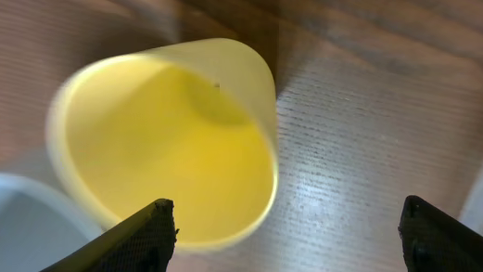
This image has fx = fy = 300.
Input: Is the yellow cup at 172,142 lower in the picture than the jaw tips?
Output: no
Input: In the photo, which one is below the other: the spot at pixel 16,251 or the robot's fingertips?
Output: the spot at pixel 16,251
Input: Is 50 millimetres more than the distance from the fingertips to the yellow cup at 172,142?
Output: no
